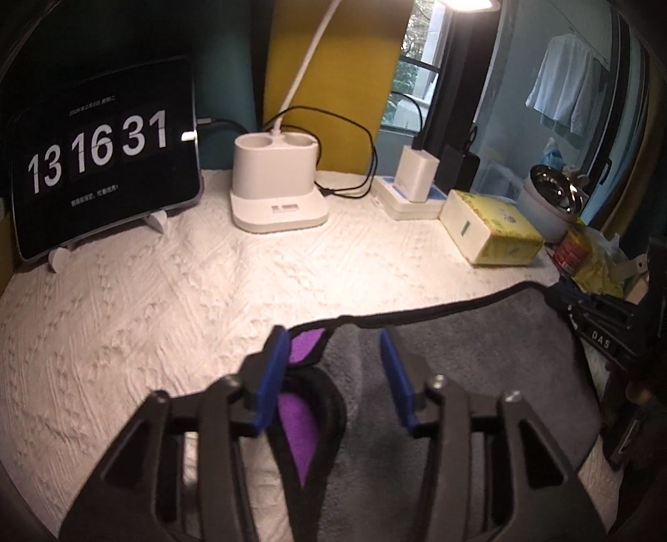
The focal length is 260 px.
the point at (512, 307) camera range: 205 mm
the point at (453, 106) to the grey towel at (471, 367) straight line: 452 mm
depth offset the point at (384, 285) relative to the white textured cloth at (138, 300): 59 mm
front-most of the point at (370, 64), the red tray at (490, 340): not in the image
